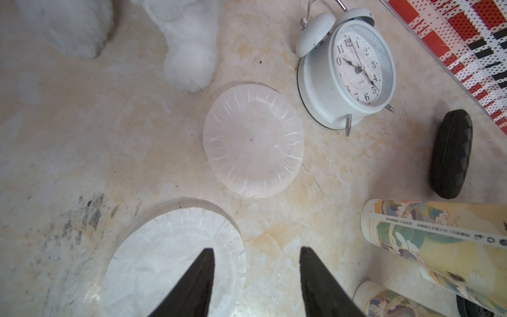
If the arm reached for the image centre instead of the black oblong case at column 451, row 154, which way would it be off from the black oblong case at column 451, row 154, left or right?

Left

If this photo were rotated 180 degrees, would the paper at column 175, row 260 end up right of centre?

Yes

